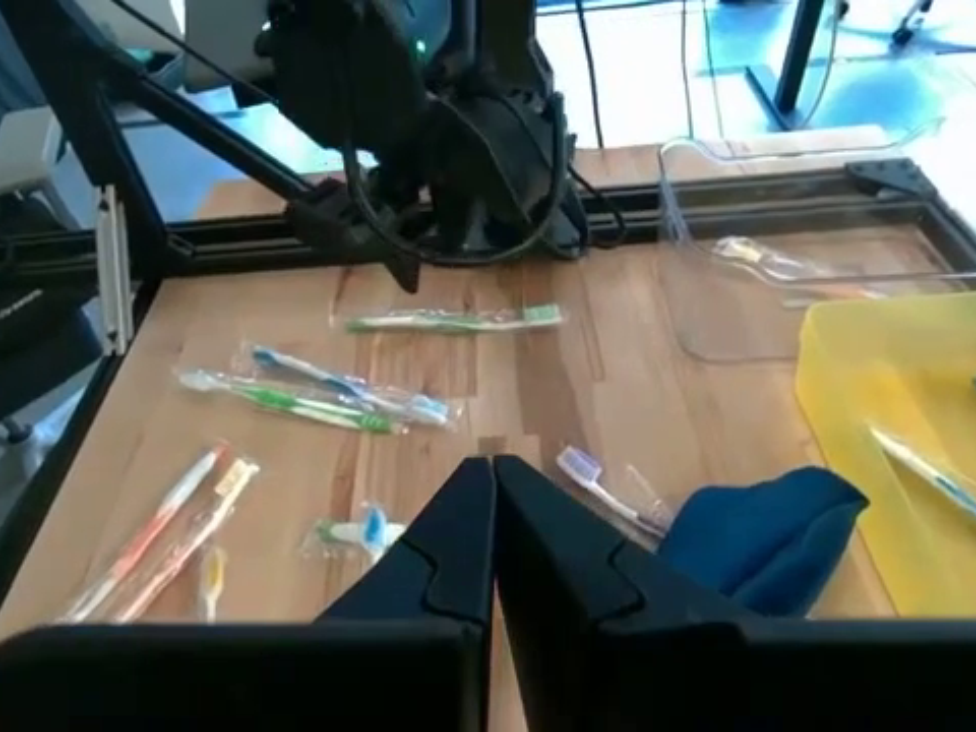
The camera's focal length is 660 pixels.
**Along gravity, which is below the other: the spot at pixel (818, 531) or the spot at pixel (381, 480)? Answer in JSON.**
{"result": "spot at pixel (381, 480)"}

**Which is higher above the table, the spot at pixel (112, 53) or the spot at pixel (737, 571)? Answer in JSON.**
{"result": "spot at pixel (112, 53)"}

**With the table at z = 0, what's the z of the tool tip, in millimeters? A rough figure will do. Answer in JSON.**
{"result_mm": 293}

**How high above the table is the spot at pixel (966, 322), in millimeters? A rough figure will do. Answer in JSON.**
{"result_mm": 40}

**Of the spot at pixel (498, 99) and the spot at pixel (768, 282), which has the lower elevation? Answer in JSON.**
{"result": "spot at pixel (768, 282)"}

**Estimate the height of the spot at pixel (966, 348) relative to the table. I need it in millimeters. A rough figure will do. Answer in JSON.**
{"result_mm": 19}

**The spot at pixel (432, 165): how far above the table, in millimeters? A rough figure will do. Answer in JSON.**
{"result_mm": 211}

